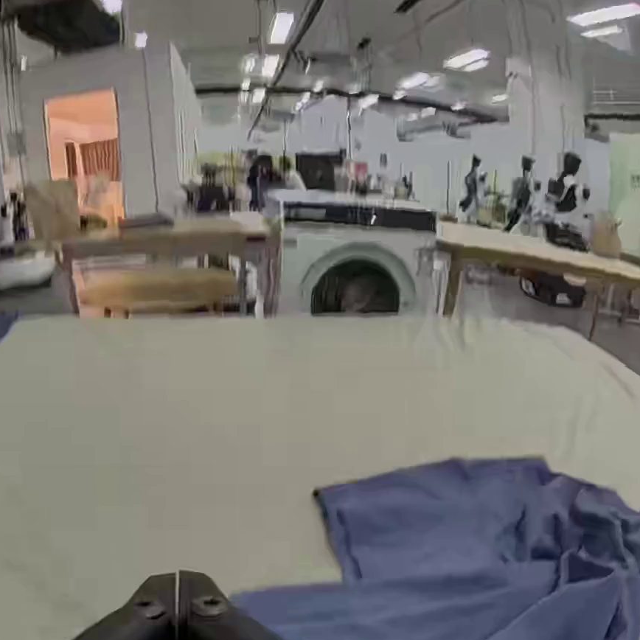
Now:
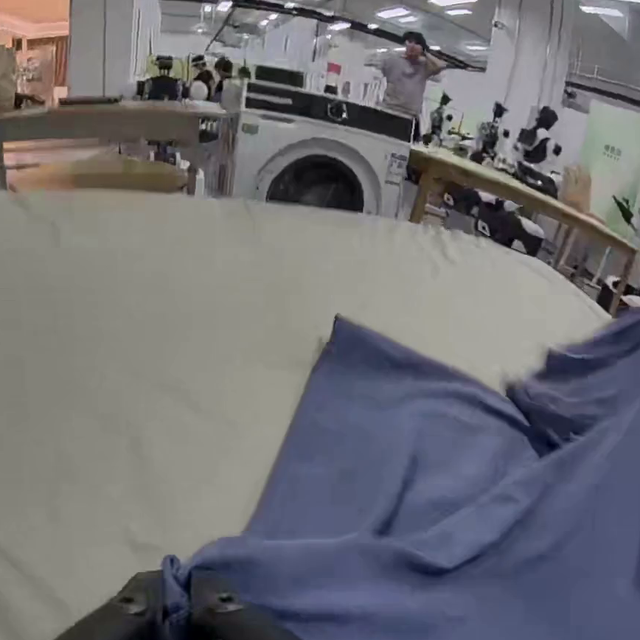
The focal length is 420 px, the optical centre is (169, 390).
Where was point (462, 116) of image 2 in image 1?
[495, 174]
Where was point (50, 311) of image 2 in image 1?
[134, 437]
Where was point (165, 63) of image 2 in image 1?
[210, 170]
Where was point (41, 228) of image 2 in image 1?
[119, 358]
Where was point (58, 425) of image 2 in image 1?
[147, 525]
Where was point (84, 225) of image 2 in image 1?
[153, 355]
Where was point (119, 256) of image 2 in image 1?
[184, 386]
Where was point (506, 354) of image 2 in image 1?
[509, 438]
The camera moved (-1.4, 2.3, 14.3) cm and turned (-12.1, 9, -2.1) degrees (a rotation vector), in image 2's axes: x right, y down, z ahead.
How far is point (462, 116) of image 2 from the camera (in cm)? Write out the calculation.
In image 1: (495, 174)
Lens distortion: too large to triangulate
Depth by eye ~ 432.6 cm
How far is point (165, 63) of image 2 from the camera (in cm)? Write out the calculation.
In image 1: (210, 170)
Lens distortion: too large to triangulate
Depth by eye ~ 204.5 cm
